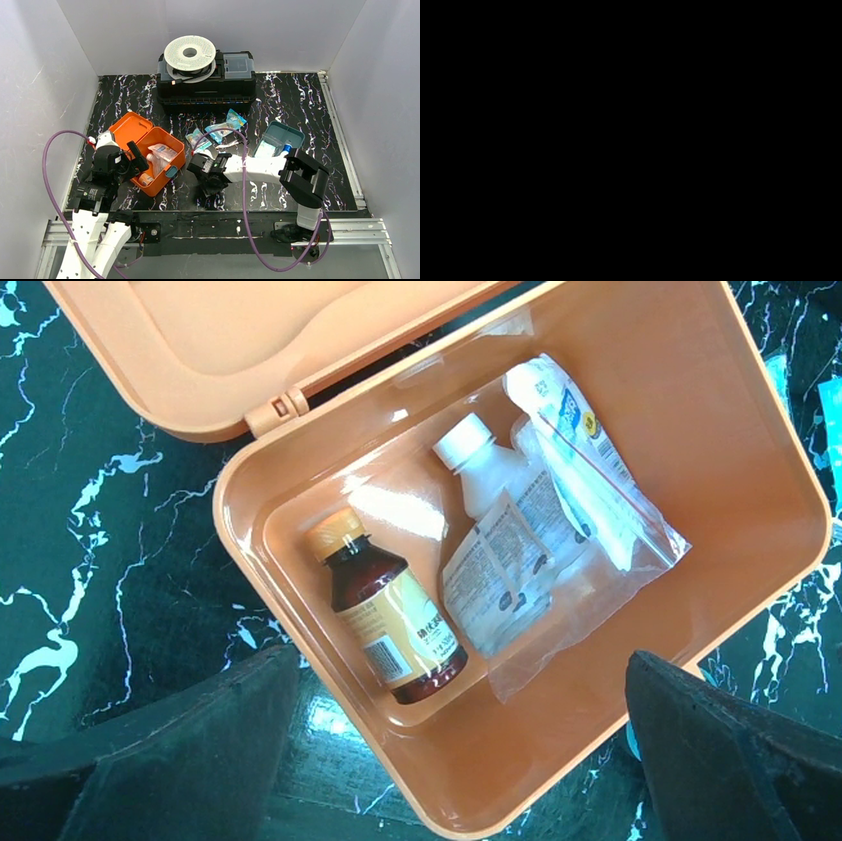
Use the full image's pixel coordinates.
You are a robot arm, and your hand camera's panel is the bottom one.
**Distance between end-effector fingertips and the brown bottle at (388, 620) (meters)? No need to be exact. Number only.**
0.12

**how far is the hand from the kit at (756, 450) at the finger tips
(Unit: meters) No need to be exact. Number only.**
0.19

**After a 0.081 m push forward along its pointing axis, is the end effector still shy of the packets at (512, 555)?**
Yes

